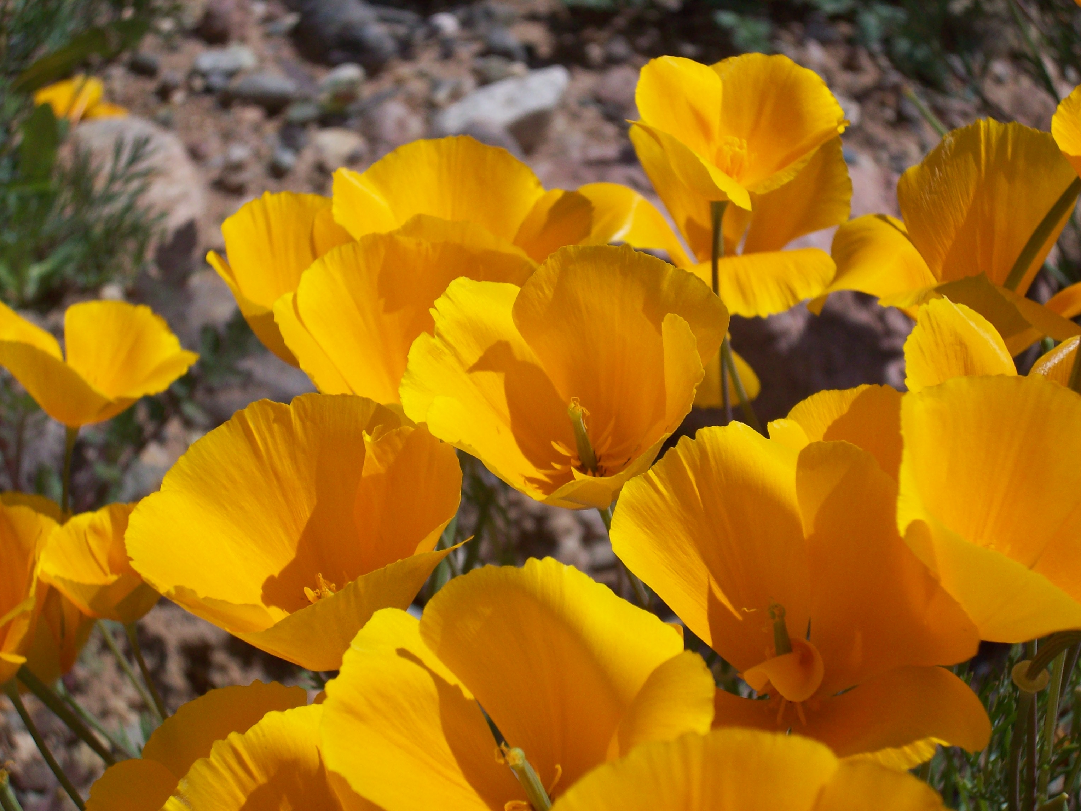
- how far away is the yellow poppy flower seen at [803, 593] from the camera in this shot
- 19.5 cm
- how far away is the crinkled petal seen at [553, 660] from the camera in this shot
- 18.0 cm
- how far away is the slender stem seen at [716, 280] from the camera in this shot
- 25.3 cm
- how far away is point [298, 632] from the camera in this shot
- 18.7 cm
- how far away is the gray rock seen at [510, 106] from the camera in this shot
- 56.7 cm
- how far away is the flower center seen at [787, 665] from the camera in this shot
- 18.6 cm
